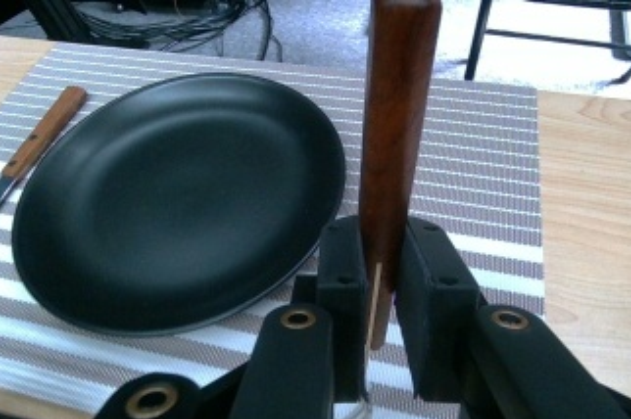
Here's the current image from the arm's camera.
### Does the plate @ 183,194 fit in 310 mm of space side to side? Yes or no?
yes

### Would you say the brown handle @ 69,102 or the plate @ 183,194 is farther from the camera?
brown handle

